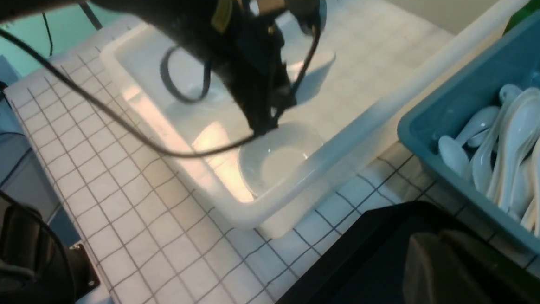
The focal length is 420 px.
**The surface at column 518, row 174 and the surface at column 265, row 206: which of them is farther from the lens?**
surface at column 518, row 174

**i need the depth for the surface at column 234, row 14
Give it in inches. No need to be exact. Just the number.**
13

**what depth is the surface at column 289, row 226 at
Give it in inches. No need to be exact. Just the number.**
22

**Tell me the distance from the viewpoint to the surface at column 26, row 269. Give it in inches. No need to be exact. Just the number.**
19

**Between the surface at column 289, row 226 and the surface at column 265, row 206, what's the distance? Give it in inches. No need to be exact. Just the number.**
5

